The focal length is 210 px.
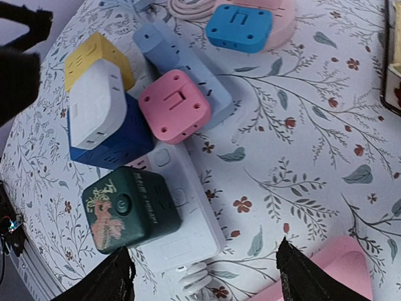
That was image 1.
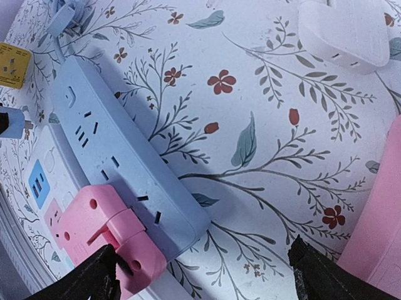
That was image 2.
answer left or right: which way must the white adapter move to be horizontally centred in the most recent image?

left

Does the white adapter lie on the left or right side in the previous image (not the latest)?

left

